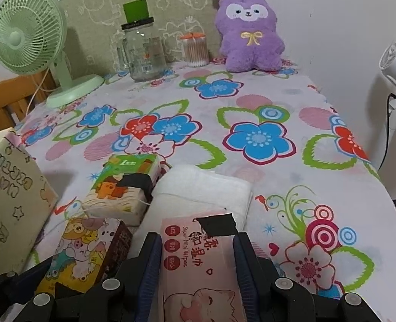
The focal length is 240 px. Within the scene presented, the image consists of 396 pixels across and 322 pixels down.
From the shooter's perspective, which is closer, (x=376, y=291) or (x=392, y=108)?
(x=376, y=291)

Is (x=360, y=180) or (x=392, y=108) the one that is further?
(x=392, y=108)

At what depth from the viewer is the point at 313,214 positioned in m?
0.17

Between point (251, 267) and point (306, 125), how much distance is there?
235mm

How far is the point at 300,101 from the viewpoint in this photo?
32.6 centimetres

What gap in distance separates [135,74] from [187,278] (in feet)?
1.56

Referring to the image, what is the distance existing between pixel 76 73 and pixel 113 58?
14.0 cm

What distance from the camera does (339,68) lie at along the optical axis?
1.782 feet

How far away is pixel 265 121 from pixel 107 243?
0.23 m

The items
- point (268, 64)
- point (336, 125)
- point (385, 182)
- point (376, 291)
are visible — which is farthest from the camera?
point (385, 182)

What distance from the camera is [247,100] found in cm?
34.3

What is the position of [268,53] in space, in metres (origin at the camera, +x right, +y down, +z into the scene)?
(0.142, -0.221, 0.426)

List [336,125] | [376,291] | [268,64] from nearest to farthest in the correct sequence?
[376,291] → [336,125] → [268,64]

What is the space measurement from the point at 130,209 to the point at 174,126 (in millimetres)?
158

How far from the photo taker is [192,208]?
0.529ft

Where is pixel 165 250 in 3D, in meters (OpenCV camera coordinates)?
(-0.017, 0.047, 0.117)

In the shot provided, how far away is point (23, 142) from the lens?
38.2 centimetres

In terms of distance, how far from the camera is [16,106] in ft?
2.23

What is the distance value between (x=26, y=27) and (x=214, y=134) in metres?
0.46

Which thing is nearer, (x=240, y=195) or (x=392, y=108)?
(x=240, y=195)

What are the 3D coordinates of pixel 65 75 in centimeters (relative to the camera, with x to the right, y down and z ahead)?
(-34.4, -23.2, 51.8)

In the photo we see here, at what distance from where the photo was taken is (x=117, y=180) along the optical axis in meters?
0.20

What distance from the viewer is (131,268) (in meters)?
0.09
